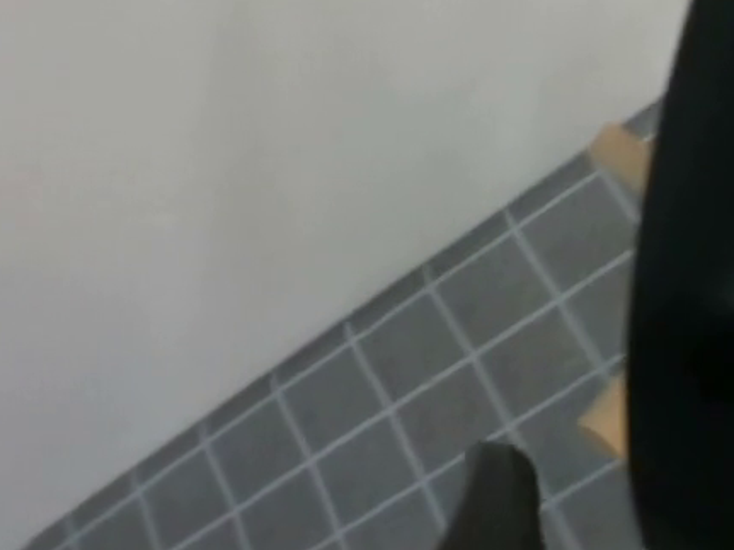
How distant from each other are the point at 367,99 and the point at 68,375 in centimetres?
18.9

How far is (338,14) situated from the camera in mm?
368

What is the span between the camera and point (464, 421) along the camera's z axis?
1.553 feet

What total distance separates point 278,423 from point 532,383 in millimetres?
141

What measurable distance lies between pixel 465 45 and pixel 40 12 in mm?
158

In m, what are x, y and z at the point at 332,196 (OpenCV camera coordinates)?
(-0.015, -0.034, 0.444)

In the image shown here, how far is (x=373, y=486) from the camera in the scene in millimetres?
486

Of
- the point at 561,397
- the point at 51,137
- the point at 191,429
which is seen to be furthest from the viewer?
the point at 191,429

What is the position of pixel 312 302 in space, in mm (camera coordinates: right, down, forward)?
(-26, 13, 500)

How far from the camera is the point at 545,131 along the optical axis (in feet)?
1.524

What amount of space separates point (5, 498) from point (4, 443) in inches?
2.06

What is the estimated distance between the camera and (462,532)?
0.306 ft

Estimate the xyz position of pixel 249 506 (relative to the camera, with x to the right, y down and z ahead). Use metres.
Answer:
(-0.059, 0.117, 0.521)

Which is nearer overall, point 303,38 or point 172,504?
point 303,38

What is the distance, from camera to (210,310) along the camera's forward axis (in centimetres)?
47.6

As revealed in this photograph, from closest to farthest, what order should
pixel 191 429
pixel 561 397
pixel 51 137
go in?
pixel 51 137
pixel 561 397
pixel 191 429

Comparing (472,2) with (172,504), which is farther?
(172,504)

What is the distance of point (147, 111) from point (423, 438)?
202 mm

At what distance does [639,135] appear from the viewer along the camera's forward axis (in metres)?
0.474

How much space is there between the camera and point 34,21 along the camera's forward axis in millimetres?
328

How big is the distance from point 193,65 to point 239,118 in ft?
0.108

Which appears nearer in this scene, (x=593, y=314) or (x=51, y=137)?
(x=51, y=137)

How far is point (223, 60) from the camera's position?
365 millimetres
